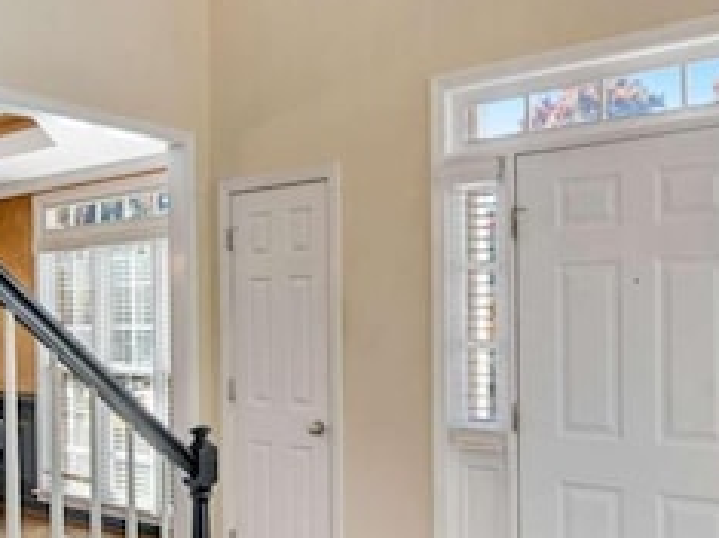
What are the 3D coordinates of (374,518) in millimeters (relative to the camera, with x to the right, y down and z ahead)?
(69, 1065, 3357)

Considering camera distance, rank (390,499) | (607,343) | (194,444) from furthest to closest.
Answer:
(390,499)
(607,343)
(194,444)

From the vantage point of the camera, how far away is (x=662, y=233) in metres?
2.70

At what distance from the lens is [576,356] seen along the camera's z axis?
288cm

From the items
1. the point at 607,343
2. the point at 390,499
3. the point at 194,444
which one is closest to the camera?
the point at 194,444

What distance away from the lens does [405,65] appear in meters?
3.33

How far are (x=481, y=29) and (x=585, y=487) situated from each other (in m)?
1.78

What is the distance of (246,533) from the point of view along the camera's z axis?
380cm

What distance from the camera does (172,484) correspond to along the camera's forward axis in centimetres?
394

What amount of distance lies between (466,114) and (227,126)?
1.26 meters

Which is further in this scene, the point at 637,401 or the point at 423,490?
the point at 423,490

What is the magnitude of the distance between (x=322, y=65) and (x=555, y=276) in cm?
144

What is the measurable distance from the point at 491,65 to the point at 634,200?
781 millimetres

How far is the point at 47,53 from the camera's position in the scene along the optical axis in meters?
3.29

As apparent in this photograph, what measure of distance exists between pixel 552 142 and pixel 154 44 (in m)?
1.91

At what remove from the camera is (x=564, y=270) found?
2.91 m

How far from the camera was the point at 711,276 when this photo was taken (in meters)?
2.60

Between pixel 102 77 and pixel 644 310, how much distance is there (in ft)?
7.96

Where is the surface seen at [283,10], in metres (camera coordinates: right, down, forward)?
(-0.35, -1.17, 3.70)

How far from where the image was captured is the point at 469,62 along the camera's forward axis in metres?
3.16

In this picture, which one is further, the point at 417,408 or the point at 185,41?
the point at 185,41

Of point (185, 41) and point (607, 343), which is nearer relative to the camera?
point (607, 343)

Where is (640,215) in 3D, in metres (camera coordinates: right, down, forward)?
(0.97, -0.18, 2.74)
